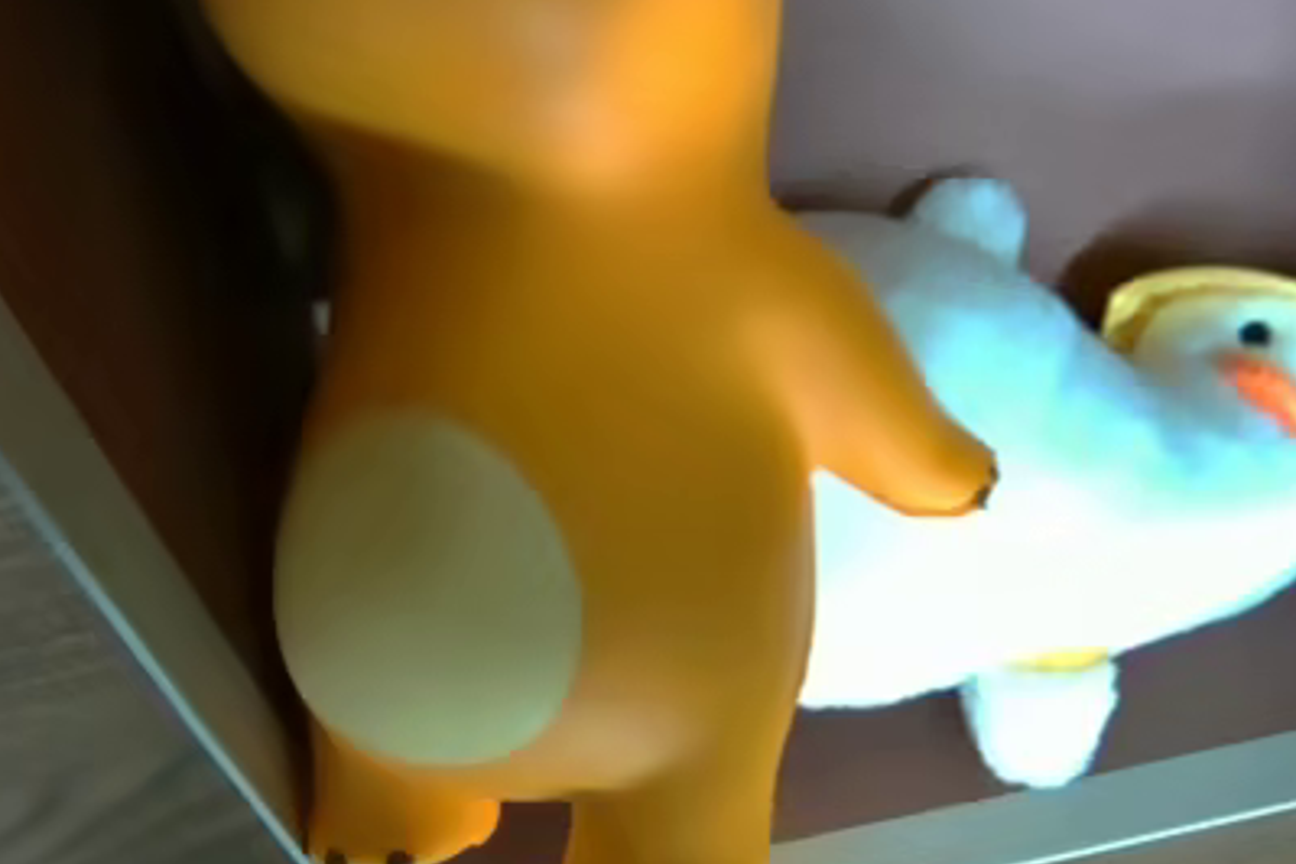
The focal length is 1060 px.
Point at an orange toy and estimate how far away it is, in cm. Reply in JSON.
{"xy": [612, 355], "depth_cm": 10.4}
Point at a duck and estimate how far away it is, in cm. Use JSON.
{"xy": [1177, 427], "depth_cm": 15.6}
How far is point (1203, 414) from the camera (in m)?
0.16
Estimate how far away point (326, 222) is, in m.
0.17
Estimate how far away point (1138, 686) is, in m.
0.18
